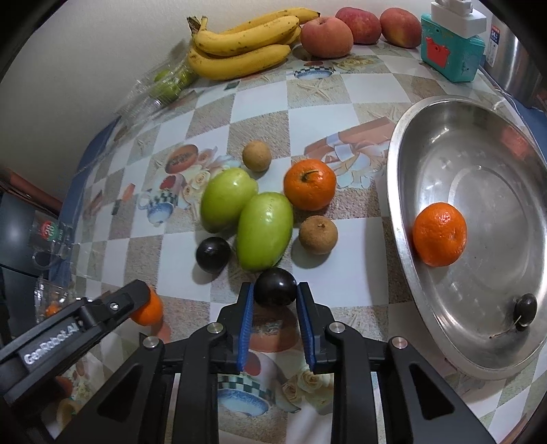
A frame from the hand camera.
From where the picture was taken, point (242,279) is about 156 mm away.
Of point (314,329) and point (109,234), the more distant from the viewpoint is point (109,234).
The distance from point (242,279) to point (372,302) is 96 mm.
The camera is separated from point (329,408) by 106 mm.
The distance between the lens and point (372,302) is 123 mm.
